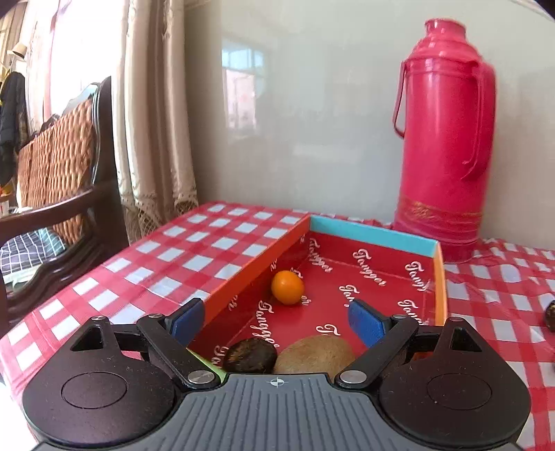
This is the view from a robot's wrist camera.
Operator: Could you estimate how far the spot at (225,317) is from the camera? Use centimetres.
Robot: 20.4 centimetres
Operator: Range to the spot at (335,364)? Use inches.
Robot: 5.6 inches
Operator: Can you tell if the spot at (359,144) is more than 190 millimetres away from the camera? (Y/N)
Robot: Y
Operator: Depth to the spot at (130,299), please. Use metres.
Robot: 0.263 metres
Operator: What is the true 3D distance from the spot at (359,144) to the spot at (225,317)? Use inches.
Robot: 15.7 inches
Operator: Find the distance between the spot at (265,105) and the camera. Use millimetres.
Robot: 492 millimetres
